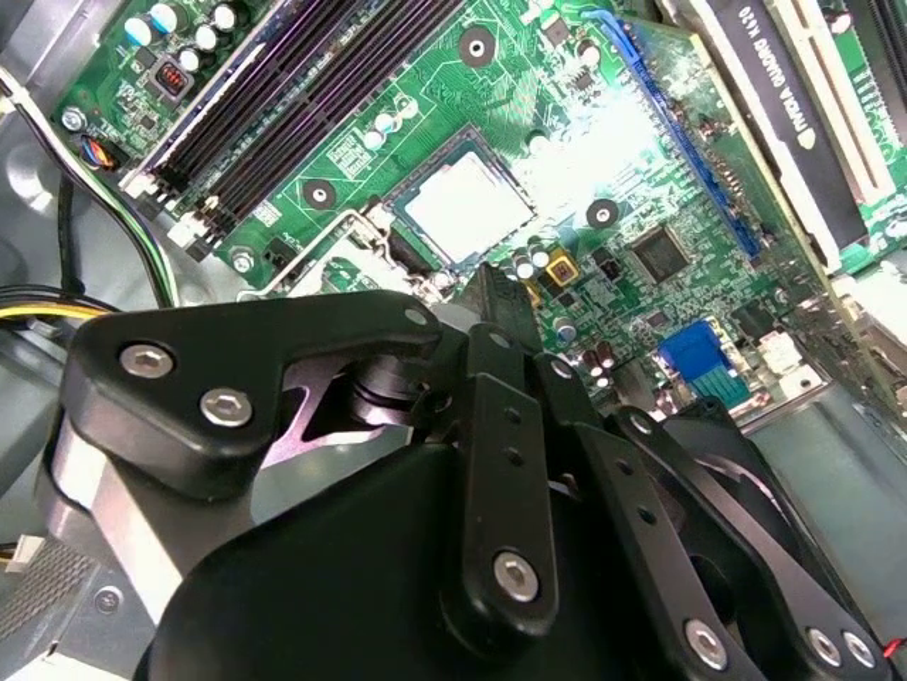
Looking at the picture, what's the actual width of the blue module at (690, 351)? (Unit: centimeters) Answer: My estimate is 1.9 cm.
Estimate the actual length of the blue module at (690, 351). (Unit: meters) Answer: 0.037 m or so.
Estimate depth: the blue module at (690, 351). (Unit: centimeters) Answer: I'd estimate 23.4 cm.
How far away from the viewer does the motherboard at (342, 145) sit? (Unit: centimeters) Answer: Depth: 19.9 cm.
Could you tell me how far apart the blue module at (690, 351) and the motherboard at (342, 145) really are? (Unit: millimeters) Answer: Looks like 161 mm.
